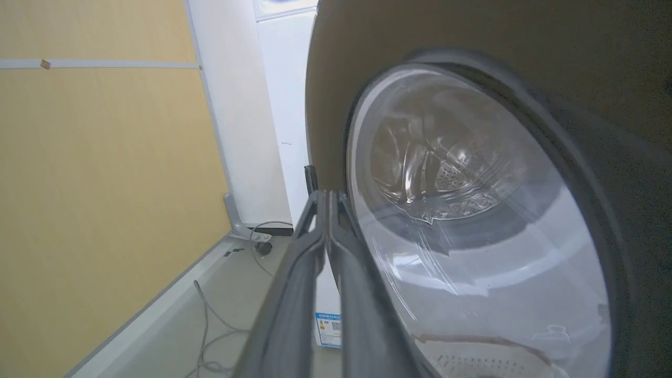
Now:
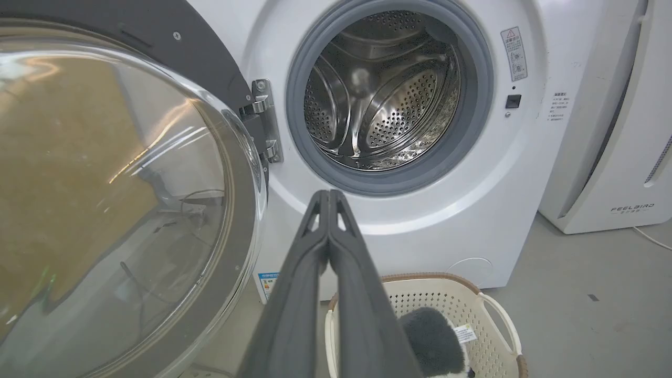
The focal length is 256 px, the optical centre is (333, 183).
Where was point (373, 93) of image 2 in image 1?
[440, 137]
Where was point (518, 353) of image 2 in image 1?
out of view
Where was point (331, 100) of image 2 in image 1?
[395, 146]
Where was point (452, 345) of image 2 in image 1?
out of view
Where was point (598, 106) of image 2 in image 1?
out of view
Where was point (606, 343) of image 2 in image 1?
out of view
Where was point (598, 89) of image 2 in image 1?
out of view
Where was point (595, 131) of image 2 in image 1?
out of view
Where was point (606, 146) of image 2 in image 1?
out of view
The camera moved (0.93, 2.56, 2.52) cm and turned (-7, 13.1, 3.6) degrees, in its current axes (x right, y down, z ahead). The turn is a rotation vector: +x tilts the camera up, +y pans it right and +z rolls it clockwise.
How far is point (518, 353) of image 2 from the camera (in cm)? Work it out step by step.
Match in image 1: out of view, so can't triangulate
Depth ≈ 37.0 cm
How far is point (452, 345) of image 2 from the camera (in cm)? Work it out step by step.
Match in image 1: out of view, so can't triangulate
Depth ≈ 42.2 cm
